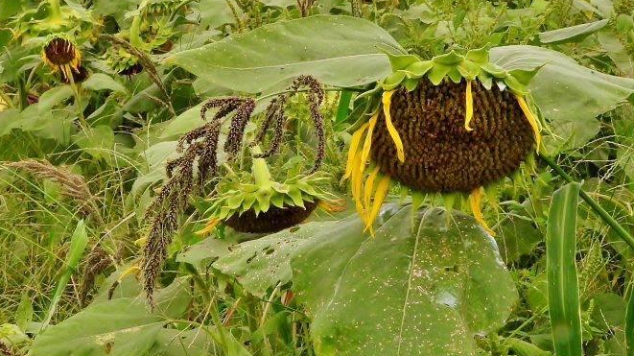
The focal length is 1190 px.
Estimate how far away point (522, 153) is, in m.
1.101
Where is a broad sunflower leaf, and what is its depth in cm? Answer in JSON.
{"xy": [402, 315], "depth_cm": 104.6}
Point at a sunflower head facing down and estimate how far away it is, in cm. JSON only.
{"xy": [439, 131], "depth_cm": 107.6}
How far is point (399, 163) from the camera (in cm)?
109.4
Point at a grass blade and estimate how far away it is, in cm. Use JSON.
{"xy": [569, 332], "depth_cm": 103.3}
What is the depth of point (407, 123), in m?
1.073
